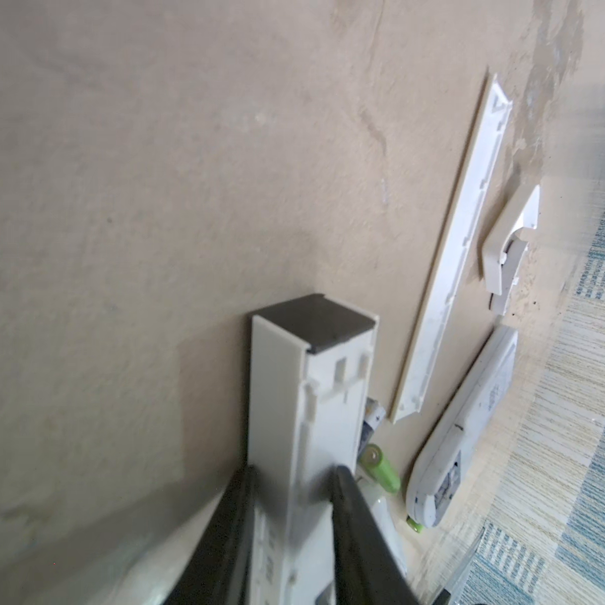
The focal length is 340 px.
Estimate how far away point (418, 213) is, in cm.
13.3
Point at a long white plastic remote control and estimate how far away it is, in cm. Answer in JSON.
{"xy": [442, 463], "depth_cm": 20.5}
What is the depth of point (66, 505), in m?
0.07
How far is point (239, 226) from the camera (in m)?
0.08
